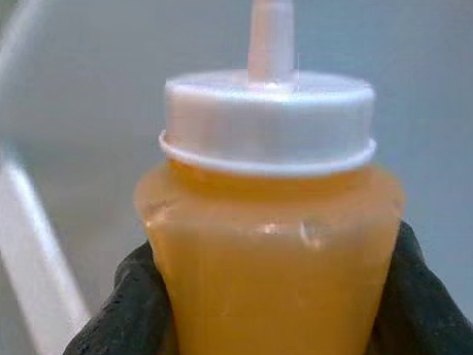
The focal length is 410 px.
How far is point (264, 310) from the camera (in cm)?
6.4
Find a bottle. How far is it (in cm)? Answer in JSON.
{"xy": [271, 218], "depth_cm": 6.0}
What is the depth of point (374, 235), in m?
0.063
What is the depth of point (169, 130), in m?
0.066
